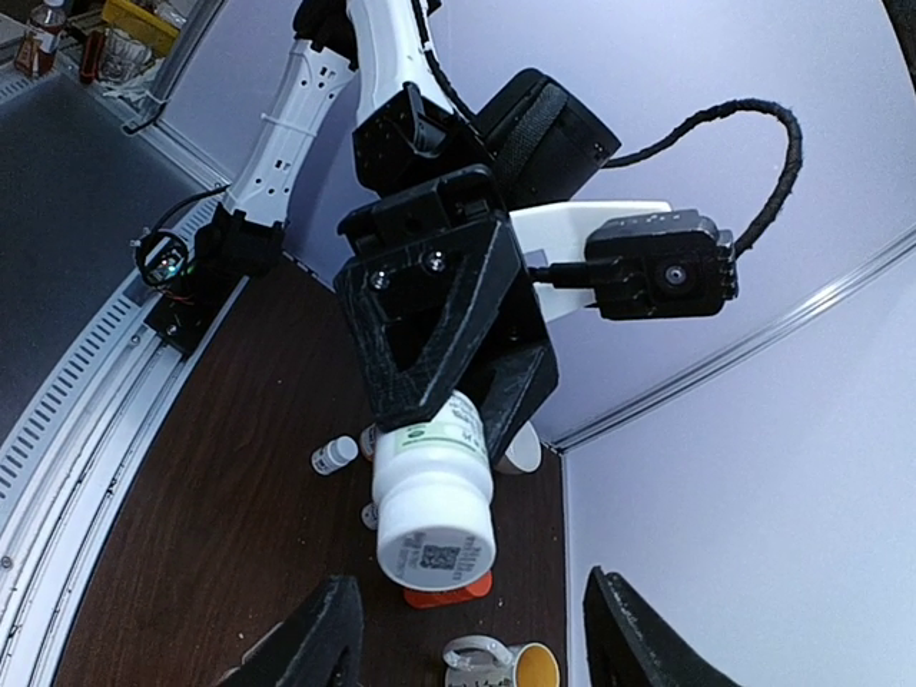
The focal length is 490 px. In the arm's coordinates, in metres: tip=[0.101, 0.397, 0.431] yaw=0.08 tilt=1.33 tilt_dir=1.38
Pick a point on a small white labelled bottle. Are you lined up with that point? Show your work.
Small white labelled bottle: pixel (431, 465)
Going straight down, the gripper lands at: (126, 642)
Error right in the picture ≈ -0.014 m, ignoring height (the point only appears right of the landing spot because of the viewpoint)
Error up in the picture ≈ 0.027 m
Picture right, in the arm's axes = (cos(yaw), sin(yaw)) = (cos(0.08), sin(0.08)) = (0.997, 0.080)
Picture up, in the arm's axes = (-sin(yaw), cos(yaw)) = (-0.080, 0.997)
Move = error right × picture right + error up × picture up = -0.014 × (0.997, 0.080) + 0.027 × (-0.080, 0.997) = (-0.016, 0.026) m
New position = tip + move = (0.101, 0.397) + (-0.016, 0.026) = (0.085, 0.423) m
Distance to move = √((-0.016)² + 0.026²) = 0.031 m
Lined up (within 0.02 m)? 0.031 ≥ 0.02, so no
